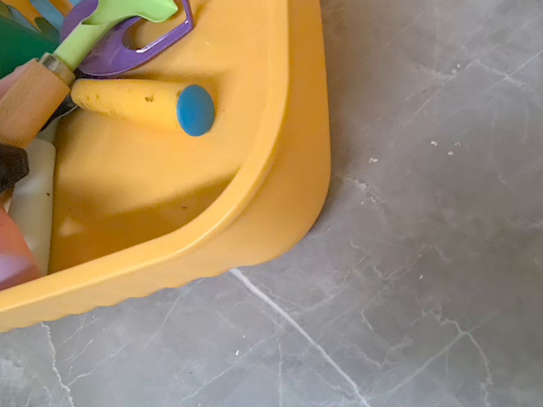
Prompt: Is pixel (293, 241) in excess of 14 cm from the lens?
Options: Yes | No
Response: Yes

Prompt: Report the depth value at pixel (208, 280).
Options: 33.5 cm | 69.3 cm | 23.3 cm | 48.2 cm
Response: 23.3 cm

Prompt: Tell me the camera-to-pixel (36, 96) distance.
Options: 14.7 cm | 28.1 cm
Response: 28.1 cm

